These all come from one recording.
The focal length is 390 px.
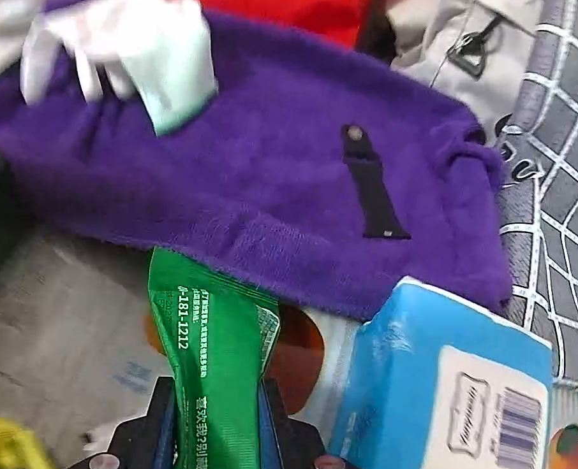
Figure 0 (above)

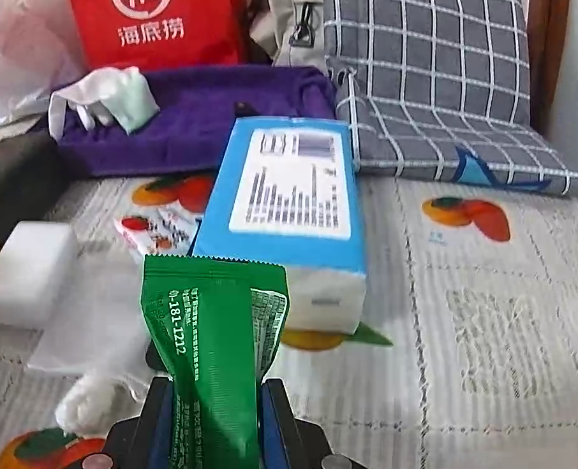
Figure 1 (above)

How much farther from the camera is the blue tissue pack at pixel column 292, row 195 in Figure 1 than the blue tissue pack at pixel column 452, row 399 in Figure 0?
110 mm

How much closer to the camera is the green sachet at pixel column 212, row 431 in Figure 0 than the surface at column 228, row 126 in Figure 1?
305 mm

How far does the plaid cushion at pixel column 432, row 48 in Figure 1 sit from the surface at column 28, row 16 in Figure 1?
~544 mm

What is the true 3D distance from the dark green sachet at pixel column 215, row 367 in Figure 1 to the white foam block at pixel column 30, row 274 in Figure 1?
~182 mm

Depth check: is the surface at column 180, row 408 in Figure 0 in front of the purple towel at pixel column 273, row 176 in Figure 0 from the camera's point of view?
yes

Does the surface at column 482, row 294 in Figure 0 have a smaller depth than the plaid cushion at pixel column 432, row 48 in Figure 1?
yes

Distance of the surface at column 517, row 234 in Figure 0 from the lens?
~217 mm

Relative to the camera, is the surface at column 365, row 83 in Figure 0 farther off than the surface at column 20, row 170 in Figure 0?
yes

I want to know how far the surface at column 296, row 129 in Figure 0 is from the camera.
~260 mm

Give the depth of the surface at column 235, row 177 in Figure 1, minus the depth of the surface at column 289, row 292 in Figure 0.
72 mm

